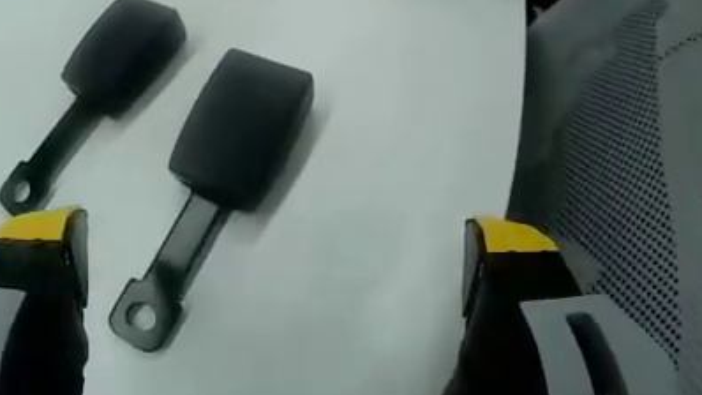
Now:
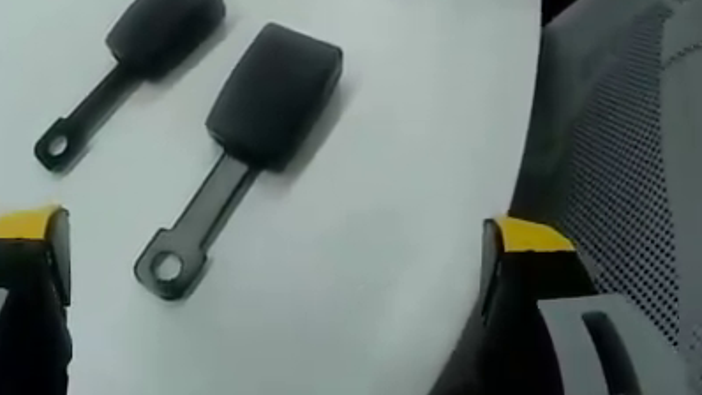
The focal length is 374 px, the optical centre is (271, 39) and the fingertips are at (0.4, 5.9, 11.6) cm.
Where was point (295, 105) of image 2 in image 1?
[264, 140]
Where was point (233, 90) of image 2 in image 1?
[195, 128]
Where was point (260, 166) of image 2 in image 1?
[230, 207]
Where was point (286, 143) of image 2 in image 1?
[257, 182]
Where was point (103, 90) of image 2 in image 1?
[62, 129]
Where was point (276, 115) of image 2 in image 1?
[242, 152]
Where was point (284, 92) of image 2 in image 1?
[251, 127]
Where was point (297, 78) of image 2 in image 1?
[263, 110]
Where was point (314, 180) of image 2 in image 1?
[289, 216]
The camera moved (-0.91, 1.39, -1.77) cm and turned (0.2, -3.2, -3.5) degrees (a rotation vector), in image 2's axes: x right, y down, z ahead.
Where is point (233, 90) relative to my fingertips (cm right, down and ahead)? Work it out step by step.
Match in image 1: (195, 128)
Lens distortion: too large to triangulate
Depth by eye ≈ 18.7 cm
Right of the camera = (x − centre x) × depth ÷ focal length = (233 − 271) × 18.7 ÷ 374 = -1.9 cm
Down from the camera = (y − centre y) × depth ÷ focal length = (90 − 39) × 18.7 ÷ 374 = 2.5 cm
From the fingertips = (right, down, depth) − fingertips = (-1.9, 2.5, 18.7) − (0.4, 5.9, 11.6) = (-2.3, -3.4, 7.1) cm
If I closed now, would that point be between the fingertips? no
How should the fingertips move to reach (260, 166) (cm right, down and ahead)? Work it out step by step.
Match in image 1: (230, 207)
Lens distortion: too large to triangulate
Depth by eye ≈ 18.1 cm
Right of the camera ≈ -0.6 cm
Down from the camera ≈ 6.4 cm
From the fingertips = (right, down, depth) − fingertips = (-0.6, 6.4, 18.1) − (0.4, 5.9, 11.6) = (-1.0, 0.5, 6.5) cm
If I closed now, would that point be between the fingertips? no
